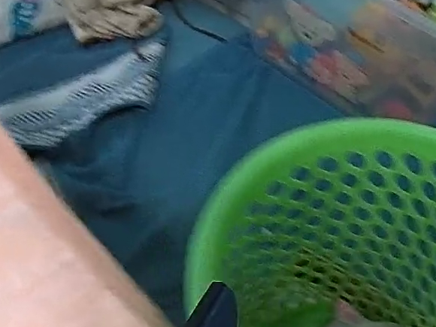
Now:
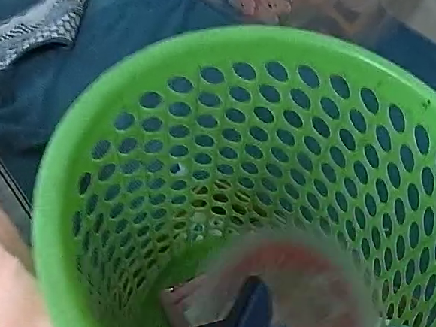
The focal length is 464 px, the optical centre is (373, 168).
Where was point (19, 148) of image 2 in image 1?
[101, 208]
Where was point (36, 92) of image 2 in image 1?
[116, 153]
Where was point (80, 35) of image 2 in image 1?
[159, 99]
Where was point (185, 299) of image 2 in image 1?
out of view
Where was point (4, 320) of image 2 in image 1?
out of view
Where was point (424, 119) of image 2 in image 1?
out of view
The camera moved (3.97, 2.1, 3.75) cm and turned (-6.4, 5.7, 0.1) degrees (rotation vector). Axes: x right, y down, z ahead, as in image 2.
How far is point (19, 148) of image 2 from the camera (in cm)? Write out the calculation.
In image 1: (101, 208)
Lens distortion: too large to triangulate
Depth ~ 47.2 cm
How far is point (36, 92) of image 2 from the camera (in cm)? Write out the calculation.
In image 1: (116, 153)
Lens distortion: too large to triangulate
Depth ~ 52.2 cm
